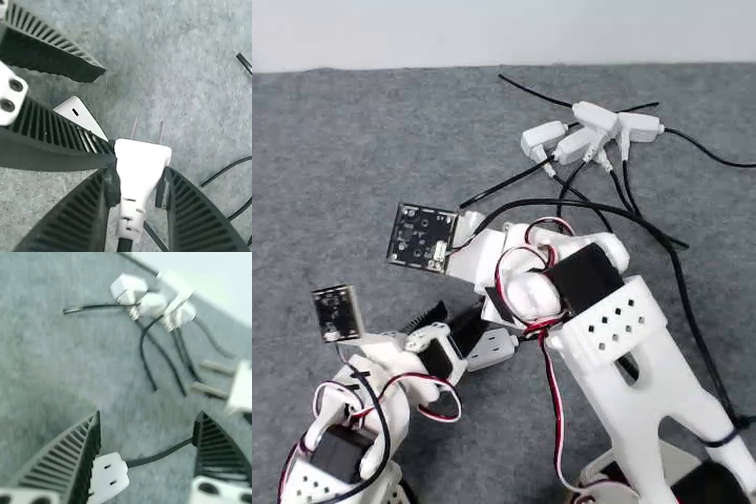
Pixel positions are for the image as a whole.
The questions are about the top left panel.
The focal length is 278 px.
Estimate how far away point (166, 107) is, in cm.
26.9
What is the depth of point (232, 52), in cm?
28.5
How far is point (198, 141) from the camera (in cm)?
28.5
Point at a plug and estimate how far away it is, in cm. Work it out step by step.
Position in the image: (140, 160)
Endpoints: (127, 238), (144, 142)
Size in pixels = sqrt((144 - 127)**2 + (238 - 142)**2) = 97 px
Actual size ~ 4.0 cm
Depth = focal length * actual size / size in pixels = 278 * 4.0 / 97 = 11.5 cm
